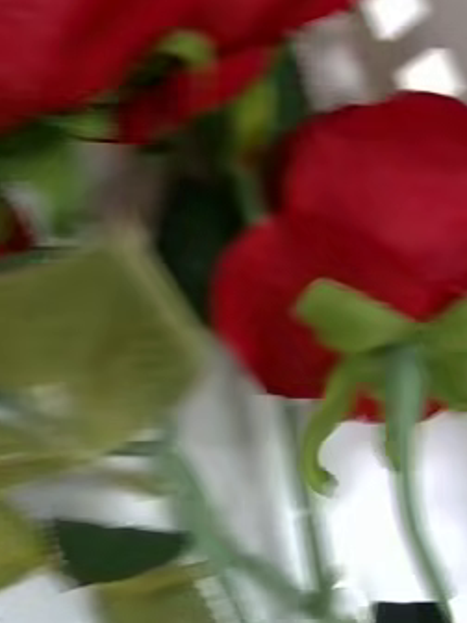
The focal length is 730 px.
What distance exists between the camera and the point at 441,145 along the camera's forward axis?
0.152 meters

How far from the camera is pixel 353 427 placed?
0.768 feet

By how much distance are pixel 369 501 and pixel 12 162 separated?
153 millimetres

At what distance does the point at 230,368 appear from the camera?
22.4cm

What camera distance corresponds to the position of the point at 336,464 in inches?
9.11

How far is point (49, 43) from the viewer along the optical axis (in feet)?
0.391

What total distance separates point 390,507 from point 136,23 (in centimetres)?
16.8

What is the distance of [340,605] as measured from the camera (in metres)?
0.226

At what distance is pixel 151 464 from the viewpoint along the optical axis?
0.687 feet

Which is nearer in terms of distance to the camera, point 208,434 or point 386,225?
point 386,225

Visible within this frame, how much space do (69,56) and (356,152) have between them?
64mm

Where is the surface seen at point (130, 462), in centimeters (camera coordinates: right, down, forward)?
(-2.9, 4.3, 20.8)

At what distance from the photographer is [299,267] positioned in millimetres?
159

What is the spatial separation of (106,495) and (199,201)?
0.089 m

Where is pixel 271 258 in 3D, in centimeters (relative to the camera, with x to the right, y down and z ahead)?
(0.8, -1.2, 16.1)

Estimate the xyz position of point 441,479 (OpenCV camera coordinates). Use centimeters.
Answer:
(6.4, 5.2, 24.1)

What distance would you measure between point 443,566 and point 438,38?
0.160m

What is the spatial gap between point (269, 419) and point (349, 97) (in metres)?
0.109

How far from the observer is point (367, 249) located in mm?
154

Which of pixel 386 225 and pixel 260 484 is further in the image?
pixel 260 484

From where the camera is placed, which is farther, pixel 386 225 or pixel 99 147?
pixel 99 147
